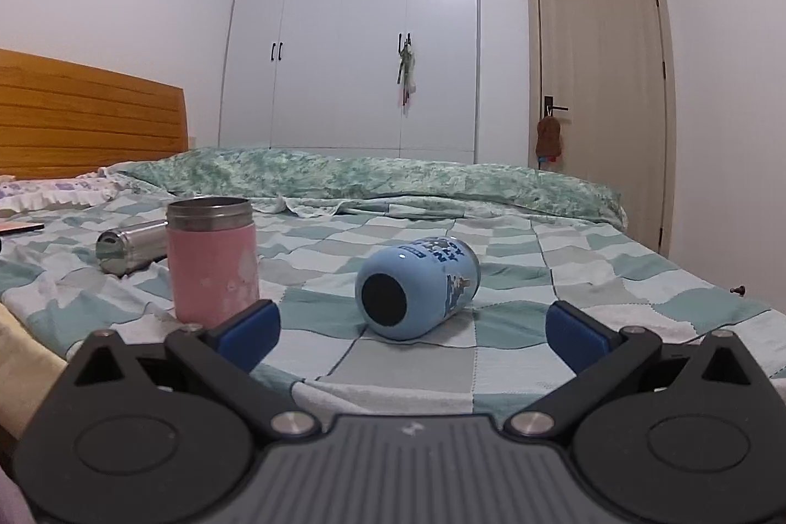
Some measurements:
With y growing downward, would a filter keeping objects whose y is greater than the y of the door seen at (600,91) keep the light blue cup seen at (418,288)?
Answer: yes
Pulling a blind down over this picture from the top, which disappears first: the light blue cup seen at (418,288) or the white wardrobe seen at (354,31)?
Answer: the white wardrobe
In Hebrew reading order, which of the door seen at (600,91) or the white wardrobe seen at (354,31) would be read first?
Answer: the door
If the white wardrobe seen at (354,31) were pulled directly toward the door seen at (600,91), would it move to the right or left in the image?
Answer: right
